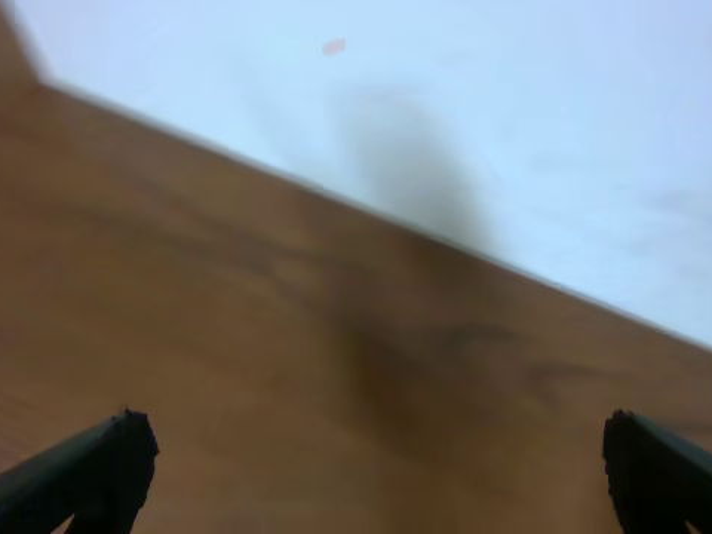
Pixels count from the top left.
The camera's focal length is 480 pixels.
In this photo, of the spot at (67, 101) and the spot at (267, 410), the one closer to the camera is the spot at (267, 410).
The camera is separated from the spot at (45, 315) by 40.8 centimeters.
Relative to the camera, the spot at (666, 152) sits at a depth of 32.7 centimeters.
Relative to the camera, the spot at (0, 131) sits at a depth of 51.2 centimeters.
